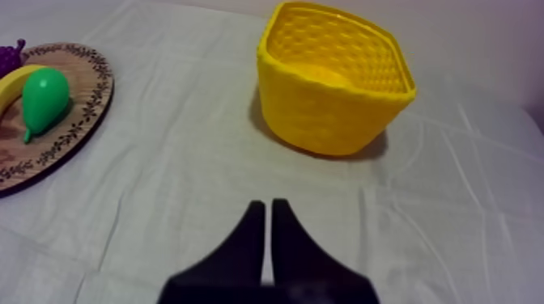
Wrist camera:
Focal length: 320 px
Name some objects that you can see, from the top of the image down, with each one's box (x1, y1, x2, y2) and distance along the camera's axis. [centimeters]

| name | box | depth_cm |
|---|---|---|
| yellow basket | [257, 2, 416, 155] | 48.3 |
| round wooden tray | [0, 43, 113, 197] | 37.2 |
| green toy pear | [22, 68, 70, 143] | 28.3 |

